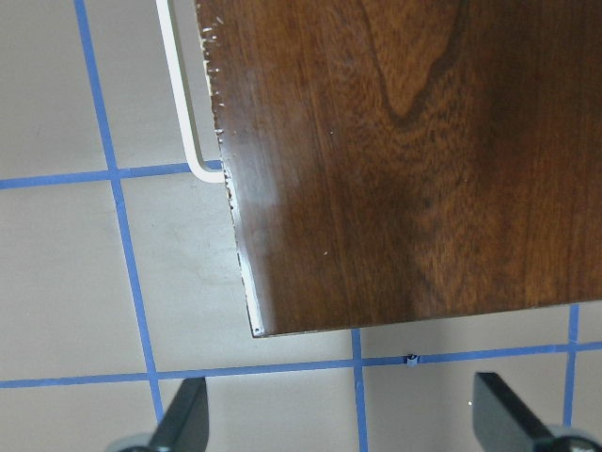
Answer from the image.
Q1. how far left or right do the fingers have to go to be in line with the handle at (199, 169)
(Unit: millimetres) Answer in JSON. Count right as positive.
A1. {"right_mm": -83}

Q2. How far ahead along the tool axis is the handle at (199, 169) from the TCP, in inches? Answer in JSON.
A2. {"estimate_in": 5.6}

